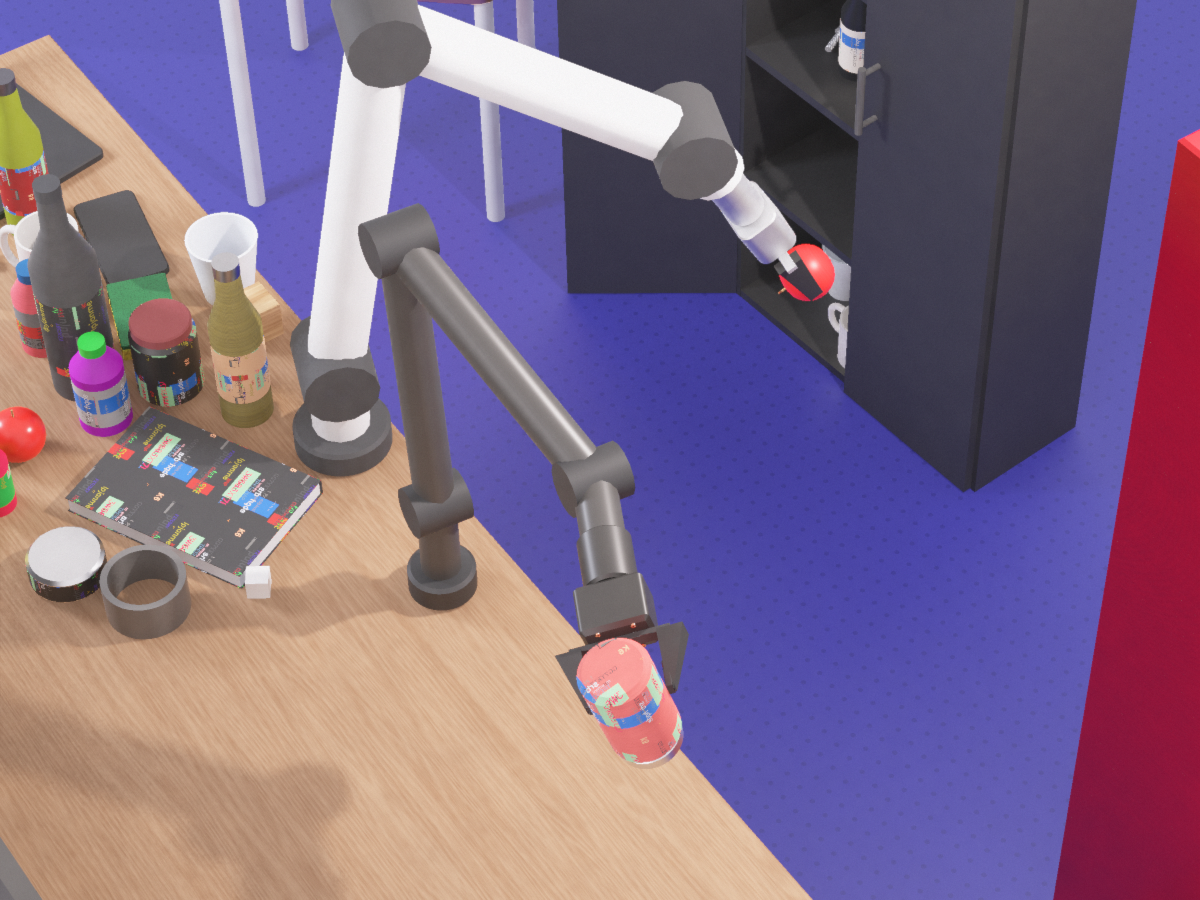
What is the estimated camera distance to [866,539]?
4222 mm

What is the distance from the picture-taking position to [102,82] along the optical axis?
16.142 feet

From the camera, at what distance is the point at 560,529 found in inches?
167.14

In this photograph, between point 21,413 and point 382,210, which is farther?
point 21,413

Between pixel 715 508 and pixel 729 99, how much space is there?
58.3 cm

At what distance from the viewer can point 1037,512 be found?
425.1cm

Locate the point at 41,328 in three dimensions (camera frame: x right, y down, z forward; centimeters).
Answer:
(-62.5, -13.6, 335.9)

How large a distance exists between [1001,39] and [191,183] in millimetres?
1565

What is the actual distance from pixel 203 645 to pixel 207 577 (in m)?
0.094

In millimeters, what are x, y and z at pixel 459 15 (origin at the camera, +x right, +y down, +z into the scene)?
(-235, -727, 5020)

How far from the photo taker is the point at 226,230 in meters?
3.510

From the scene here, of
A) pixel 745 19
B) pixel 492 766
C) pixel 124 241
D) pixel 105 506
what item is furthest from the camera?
pixel 745 19

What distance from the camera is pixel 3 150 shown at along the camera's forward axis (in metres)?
3.496

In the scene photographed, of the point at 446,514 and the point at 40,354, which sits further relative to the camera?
the point at 40,354

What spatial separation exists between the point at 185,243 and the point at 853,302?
1161 mm

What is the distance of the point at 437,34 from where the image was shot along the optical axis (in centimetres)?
294.5

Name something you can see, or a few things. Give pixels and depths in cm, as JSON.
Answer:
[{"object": "bottle", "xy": [100, 387], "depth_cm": 332.1}]

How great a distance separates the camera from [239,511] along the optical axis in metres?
3.270
